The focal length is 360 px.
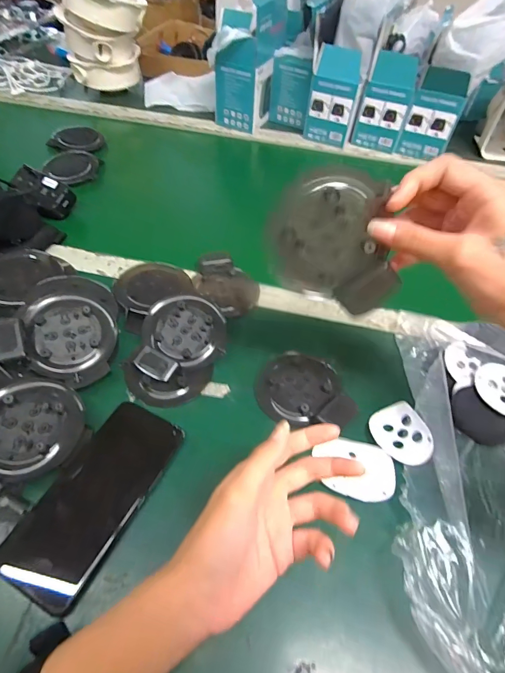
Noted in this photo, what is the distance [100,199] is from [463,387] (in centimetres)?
86.3

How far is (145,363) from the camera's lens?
0.36 metres

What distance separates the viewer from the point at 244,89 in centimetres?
67.8

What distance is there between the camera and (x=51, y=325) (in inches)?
14.31

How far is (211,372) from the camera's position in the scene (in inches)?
15.15

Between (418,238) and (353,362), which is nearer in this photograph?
(418,238)

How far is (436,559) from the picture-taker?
0.923 feet

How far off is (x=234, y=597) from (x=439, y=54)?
76.3 centimetres

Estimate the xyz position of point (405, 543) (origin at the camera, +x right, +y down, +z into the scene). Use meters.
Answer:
(0.120, 0.162, 0.285)

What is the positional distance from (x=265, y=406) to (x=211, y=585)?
18.5cm

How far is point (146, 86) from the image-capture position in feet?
2.52

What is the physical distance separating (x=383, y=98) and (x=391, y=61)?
0.05m

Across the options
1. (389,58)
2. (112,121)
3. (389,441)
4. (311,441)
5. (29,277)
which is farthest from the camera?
(112,121)

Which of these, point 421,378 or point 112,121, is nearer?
point 421,378

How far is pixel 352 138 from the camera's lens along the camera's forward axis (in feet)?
2.34

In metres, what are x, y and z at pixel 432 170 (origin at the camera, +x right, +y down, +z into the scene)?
(0.113, -0.105, 0.229)

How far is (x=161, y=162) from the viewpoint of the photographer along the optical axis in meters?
0.87

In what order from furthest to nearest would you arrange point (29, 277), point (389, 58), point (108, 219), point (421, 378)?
point (108, 219) → point (389, 58) → point (29, 277) → point (421, 378)

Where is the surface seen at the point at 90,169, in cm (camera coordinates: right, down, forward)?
(-27.0, -27.8, 60.6)

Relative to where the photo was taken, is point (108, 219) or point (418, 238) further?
point (108, 219)

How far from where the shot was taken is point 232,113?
2.353 ft

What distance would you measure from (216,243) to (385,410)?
72.1 cm

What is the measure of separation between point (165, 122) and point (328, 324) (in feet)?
1.90
